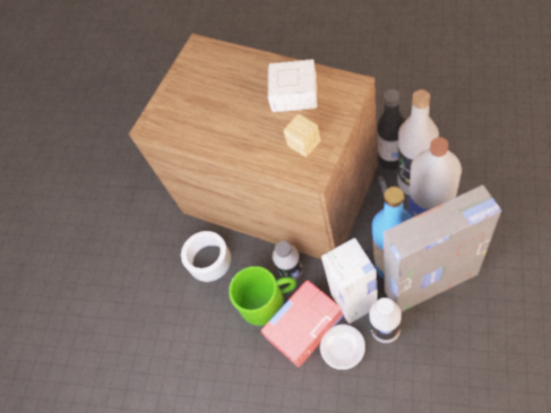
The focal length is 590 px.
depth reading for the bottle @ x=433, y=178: 100 cm.
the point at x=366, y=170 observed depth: 122 cm.
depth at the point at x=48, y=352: 125 cm.
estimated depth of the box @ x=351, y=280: 99 cm.
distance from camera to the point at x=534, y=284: 114 cm.
